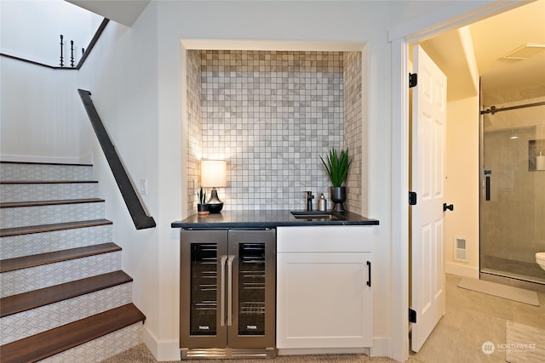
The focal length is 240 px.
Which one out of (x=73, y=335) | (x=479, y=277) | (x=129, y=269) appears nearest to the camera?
(x=73, y=335)

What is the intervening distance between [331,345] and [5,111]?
14.0 feet

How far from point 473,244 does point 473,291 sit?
26.1 inches

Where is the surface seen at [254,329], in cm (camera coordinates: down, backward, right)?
(100, -160, -12)

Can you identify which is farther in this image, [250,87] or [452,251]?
[452,251]

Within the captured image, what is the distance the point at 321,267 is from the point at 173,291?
1.01 m

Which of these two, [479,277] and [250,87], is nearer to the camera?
[250,87]

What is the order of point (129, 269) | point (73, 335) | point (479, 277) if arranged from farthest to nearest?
point (479, 277) → point (129, 269) → point (73, 335)

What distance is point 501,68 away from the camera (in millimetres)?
2764

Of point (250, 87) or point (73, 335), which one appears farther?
point (250, 87)

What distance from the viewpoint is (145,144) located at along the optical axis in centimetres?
173

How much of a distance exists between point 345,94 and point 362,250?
1408 mm

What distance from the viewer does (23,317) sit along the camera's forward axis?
1.40m

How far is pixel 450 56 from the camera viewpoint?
213 cm

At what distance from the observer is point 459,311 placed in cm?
220

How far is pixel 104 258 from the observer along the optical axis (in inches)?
76.3

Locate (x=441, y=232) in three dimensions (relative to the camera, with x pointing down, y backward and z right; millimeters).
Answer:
(428, -1991, 1415)

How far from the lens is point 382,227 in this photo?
5.42 ft

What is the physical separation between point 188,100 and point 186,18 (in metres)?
0.54

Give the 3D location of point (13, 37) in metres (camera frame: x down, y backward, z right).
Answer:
(-1.84, -3.05, -3.32)

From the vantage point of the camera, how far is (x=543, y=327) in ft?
6.36

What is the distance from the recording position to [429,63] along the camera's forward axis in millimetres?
1812

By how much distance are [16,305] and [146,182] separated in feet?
3.32
